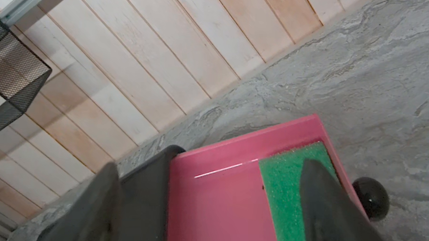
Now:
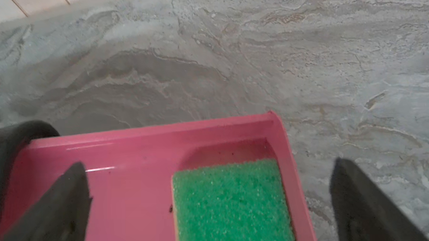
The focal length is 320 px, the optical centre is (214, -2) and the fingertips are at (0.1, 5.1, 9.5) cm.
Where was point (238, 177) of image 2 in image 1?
[298, 155]
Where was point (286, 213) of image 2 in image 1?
[333, 169]
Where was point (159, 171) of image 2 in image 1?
[252, 169]
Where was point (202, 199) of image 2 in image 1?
[277, 170]
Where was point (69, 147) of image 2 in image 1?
[195, 156]
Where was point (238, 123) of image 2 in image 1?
[292, 125]
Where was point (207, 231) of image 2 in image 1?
[282, 186]
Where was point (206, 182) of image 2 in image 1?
[278, 161]
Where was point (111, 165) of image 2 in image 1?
[222, 168]
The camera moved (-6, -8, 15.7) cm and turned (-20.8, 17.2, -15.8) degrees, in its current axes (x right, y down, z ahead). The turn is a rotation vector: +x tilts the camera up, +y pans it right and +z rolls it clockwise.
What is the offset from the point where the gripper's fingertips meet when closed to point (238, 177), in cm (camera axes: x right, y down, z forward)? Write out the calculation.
In image 1: (298, 155)
Lens distortion: small
Without the rotation = (298, 155) rotated by (20.8, -17.2, 15.8) degrees = (171, 29)
Parallax in y = 29 - 177 = -148 px
Pixels from centre = 29 - (-2) = 31 px
Depth = (focal length * move down - pixels from centre * move ahead) / parallax = (320 * (-8) - 31 * 15.7) / (-148) = (-2560 - 486.7) / (-148) = -3046.7 / (-148) = 20.6 cm
Right of the camera ≈ 1.5 cm
Down from the camera ≈ 10.8 cm
Offset = (right, down, depth) - fingertips = (1.5, 10.8, 20.6) - (0.1, 5.1, 9.5) = (1.4, 5.7, 11.1) cm
Would closing now pinch that exact spot? no
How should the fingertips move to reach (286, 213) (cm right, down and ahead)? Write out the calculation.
In image 1: (333, 169)
Lens distortion: small
Without the rotation = (333, 169) rotated by (20.8, -17.2, 15.8) degrees = (197, 45)
Parallax in y = 45 - 213 = -168 px
Pixels from centre = 45 - (-2) = 47 px
Depth = (focal length * move down - pixels from centre * move ahead) / parallax = (320 * (-8) - 47 * 15.7) / (-168) = (-2560 - 737.9) / (-168) = -3297.9 / (-168) = 19.6 cm
Right of the camera ≈ 4.5 cm
Down from the camera ≈ 12.4 cm
Offset = (right, down, depth) - fingertips = (4.5, 12.4, 19.6) - (0.1, 5.1, 9.5) = (4.4, 7.3, 10.1) cm
Would closing now pinch that exact spot? no
